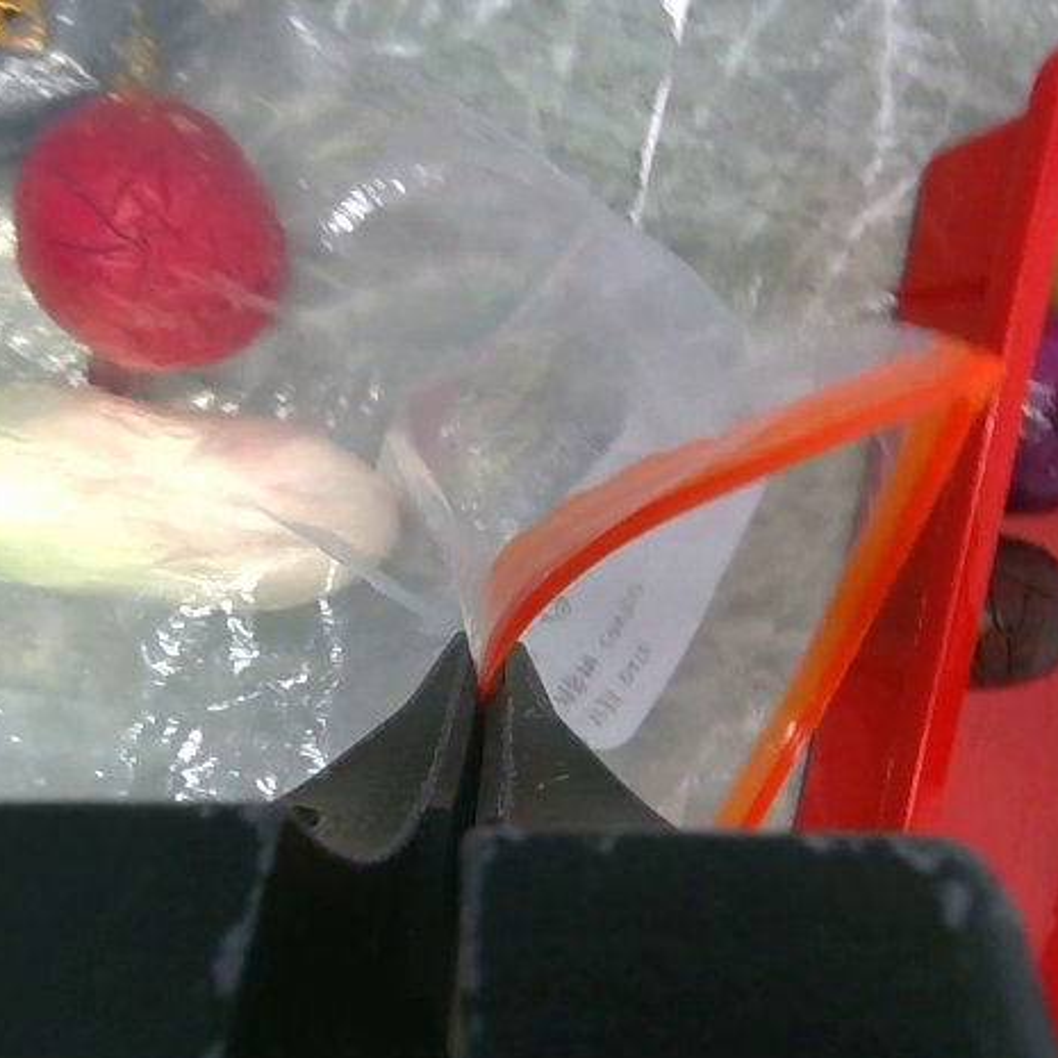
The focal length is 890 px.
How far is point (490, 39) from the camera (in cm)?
28.7
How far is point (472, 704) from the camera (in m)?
0.112
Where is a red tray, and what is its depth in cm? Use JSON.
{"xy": [972, 460], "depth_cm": 28.1}
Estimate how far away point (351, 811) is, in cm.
7.8
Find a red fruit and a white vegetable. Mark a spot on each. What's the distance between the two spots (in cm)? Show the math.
Red fruit: pixel (153, 228), depth: about 22.5 cm
White vegetable: pixel (126, 488), depth: about 23.8 cm
Difference across the image: about 6.6 cm
Depth difference = 23.8 - 22.5 = 1.3 cm
Distance = sqrt(difference across the image^2 + depth difference^2) = sqrt(6.6^2 + 1.3^2) = 6.7 cm
